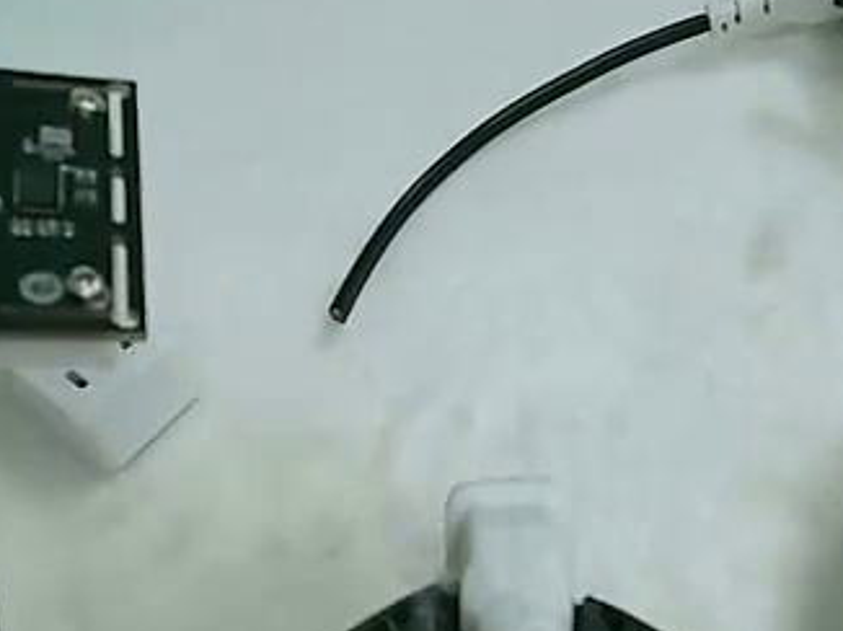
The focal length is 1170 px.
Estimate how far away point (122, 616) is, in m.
0.25
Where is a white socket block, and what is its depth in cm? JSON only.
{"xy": [112, 407], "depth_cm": 24.8}
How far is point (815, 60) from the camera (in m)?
0.29
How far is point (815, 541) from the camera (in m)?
0.23
